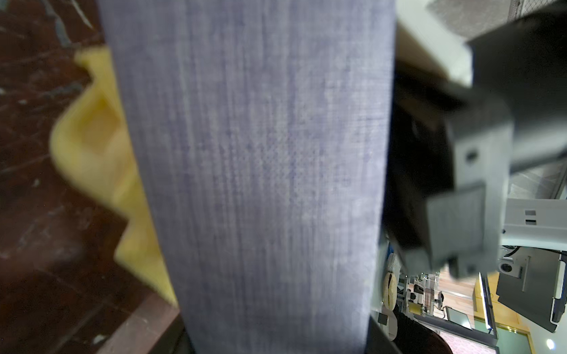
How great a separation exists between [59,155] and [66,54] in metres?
0.032

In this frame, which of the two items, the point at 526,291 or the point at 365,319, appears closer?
the point at 365,319

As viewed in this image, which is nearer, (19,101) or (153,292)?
(19,101)

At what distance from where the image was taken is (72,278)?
0.252 ft

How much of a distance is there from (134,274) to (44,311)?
28 mm

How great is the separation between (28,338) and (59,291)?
0.014m

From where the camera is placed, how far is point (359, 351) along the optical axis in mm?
69

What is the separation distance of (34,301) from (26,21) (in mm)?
81

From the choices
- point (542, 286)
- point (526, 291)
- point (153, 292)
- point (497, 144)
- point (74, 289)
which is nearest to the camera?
point (497, 144)

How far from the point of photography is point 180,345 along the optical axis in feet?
0.227

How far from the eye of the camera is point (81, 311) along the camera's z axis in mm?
79

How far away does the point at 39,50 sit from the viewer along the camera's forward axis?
0.224ft

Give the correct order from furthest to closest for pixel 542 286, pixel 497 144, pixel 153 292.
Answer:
pixel 542 286, pixel 153 292, pixel 497 144

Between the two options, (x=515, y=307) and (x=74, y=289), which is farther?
(x=515, y=307)

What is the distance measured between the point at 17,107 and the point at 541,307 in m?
0.980

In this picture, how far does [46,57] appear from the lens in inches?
2.75

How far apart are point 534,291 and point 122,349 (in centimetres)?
96.3

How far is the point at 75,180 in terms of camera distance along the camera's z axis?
77 millimetres

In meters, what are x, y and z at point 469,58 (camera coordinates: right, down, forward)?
(0.051, -0.030, 0.065)

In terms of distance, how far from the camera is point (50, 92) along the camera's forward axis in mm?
71

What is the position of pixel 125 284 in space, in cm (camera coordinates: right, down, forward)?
(-6.6, 4.2, 9.2)

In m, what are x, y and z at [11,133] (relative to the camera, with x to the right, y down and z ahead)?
(-0.080, -0.012, 0.064)

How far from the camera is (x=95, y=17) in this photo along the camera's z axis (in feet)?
0.264
